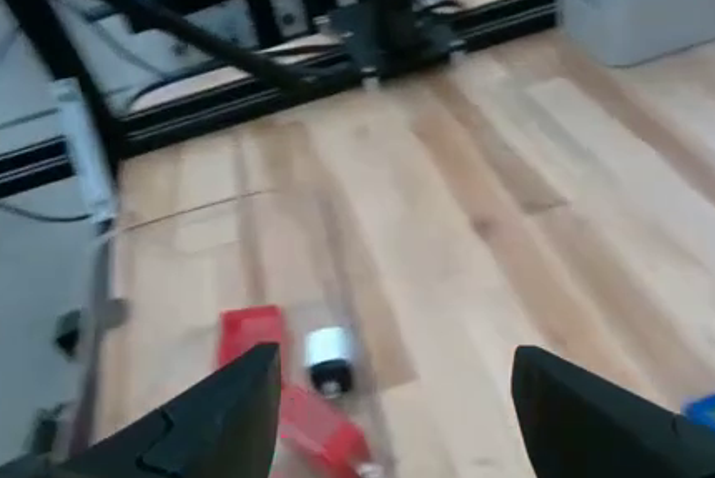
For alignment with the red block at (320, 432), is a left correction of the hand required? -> Yes.
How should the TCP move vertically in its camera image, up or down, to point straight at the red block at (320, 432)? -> down
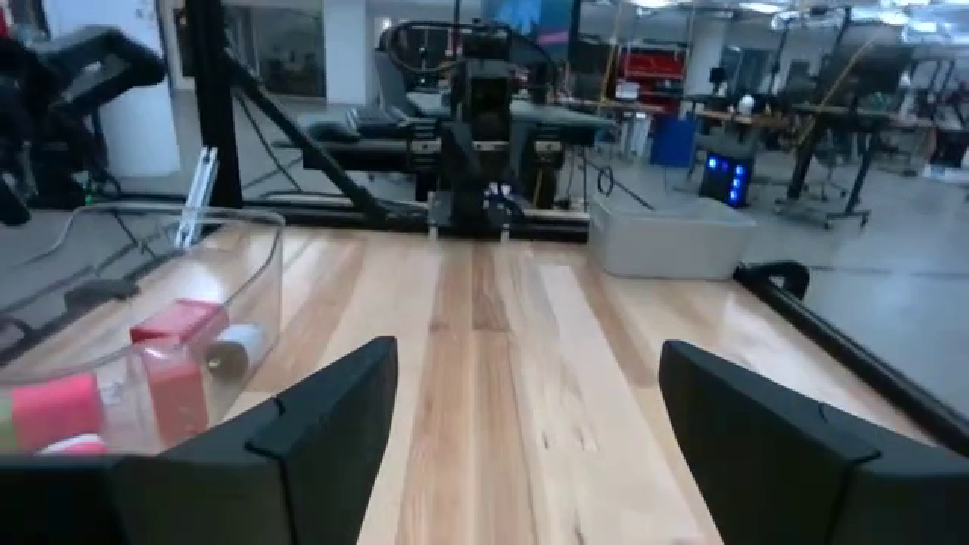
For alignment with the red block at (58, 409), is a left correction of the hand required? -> Yes.
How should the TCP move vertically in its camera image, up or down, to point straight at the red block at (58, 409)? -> down
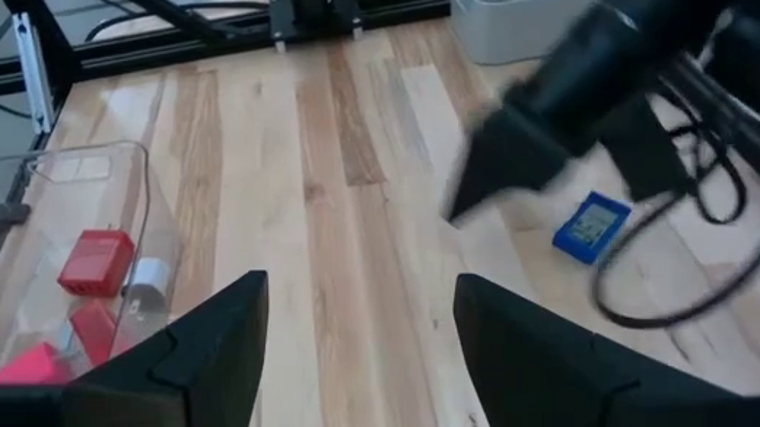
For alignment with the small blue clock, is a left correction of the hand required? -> No.
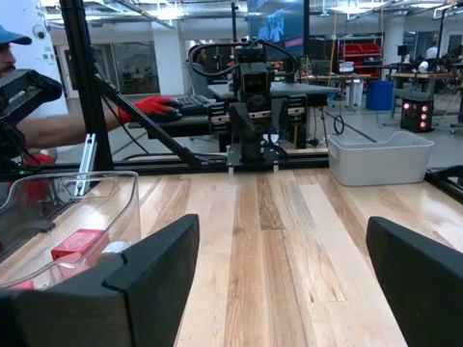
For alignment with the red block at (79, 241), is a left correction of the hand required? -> Yes.
